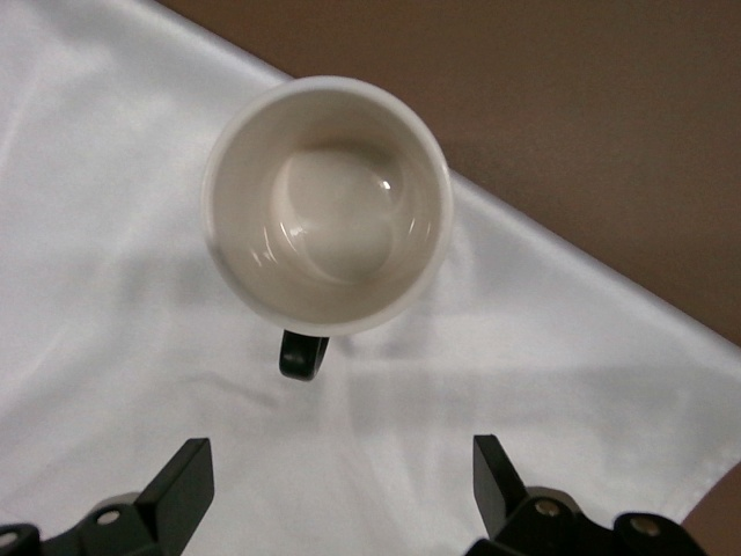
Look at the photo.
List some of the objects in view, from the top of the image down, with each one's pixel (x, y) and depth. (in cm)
- white mug: [328, 200], 24.5 cm
- white satin cloth: [123, 342], 25.6 cm

